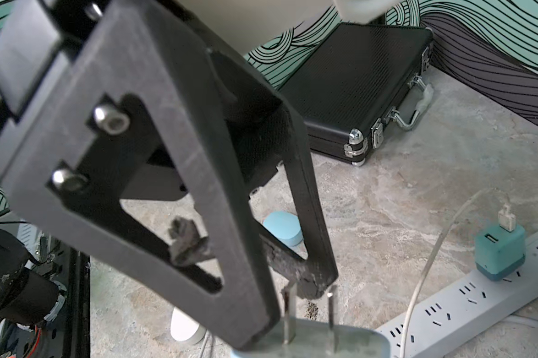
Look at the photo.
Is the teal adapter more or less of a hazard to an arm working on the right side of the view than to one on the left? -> More.
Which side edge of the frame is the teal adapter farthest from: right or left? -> Left.
